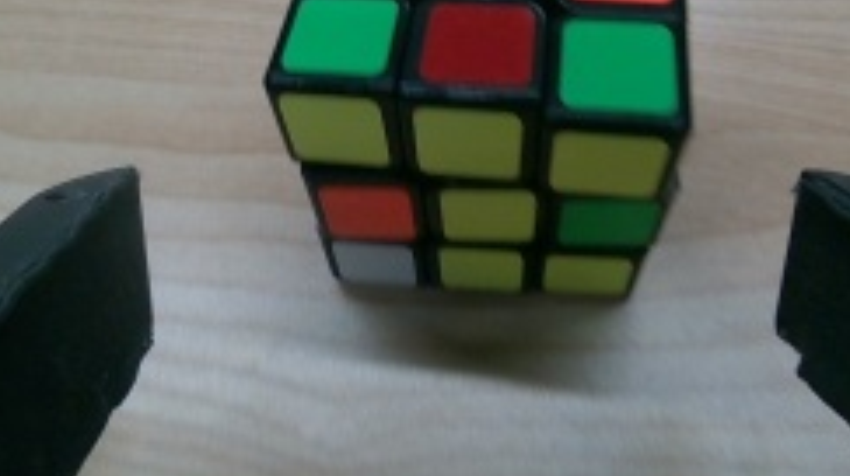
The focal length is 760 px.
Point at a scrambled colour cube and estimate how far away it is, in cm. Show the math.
Location: (477, 68)
Endpoints: (267, 71), (687, 71)
Span in pixels = 687 − 267 = 420 px
True span ≈ 5.8 cm
Distance from the camera = focal length × true span / span in pixels = 760 × 5.8 / 420 = 10.5 cm
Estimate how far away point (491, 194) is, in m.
0.119
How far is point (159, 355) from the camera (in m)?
0.144
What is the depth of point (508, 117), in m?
0.104
